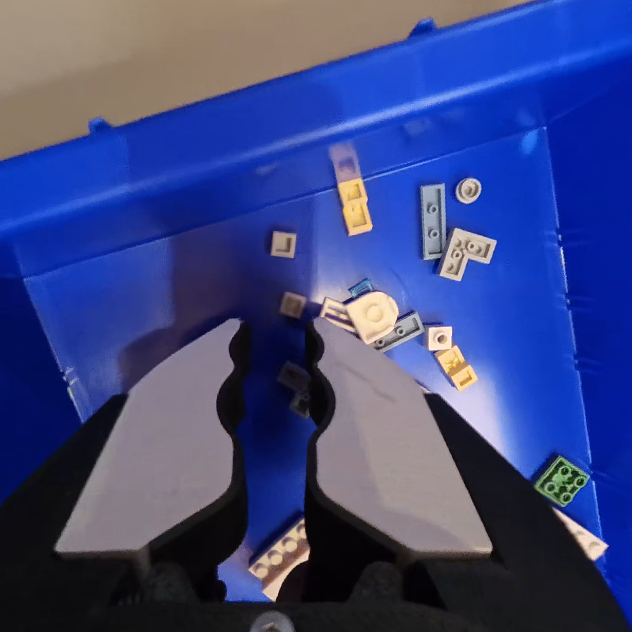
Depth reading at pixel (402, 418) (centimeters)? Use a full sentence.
From the lens, pixel (402, 418) is about 8.8cm away.
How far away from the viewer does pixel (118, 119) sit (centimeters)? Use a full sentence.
The distance from the camera to pixel (118, 119) is 13.6cm.
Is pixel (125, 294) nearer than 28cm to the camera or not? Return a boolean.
True
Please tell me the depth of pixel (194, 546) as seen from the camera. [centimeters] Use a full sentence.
The distance between the lens and pixel (194, 546) is 6.4cm.
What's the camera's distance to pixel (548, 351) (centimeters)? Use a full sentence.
Seen from the camera, pixel (548, 351) lies at a depth of 16.2cm.
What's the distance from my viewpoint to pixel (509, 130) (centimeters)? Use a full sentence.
The camera is separated from pixel (509, 130) by 14.2cm.
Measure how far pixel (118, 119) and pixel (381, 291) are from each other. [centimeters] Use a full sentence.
As the crow flies, pixel (118, 119) to pixel (381, 291) is 10.4cm.
